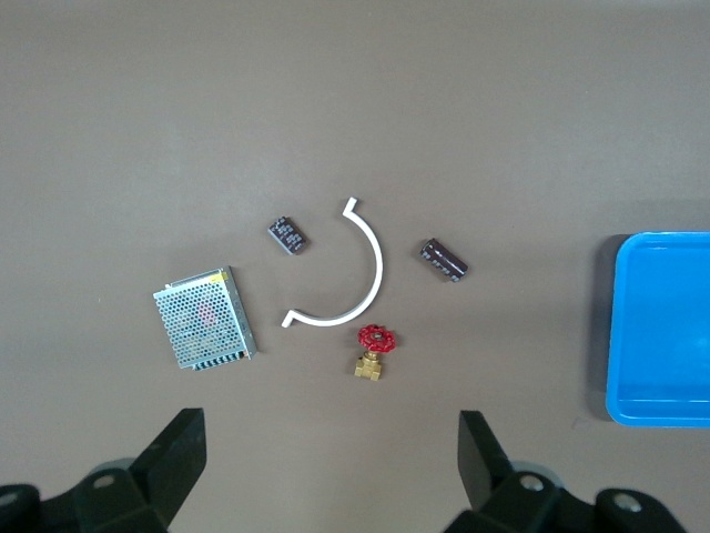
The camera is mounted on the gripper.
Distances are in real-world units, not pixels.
Euclidean the point at (194, 449)–the point at (421, 348): 491 millimetres
viewer distance to the point at (73, 76): 578 millimetres
camera proximity the point at (194, 449) vs the point at (8, 193): the point at (194, 449)
the point at (351, 491) range from camera: 646 millimetres
the point at (585, 403) camera range: 613 millimetres
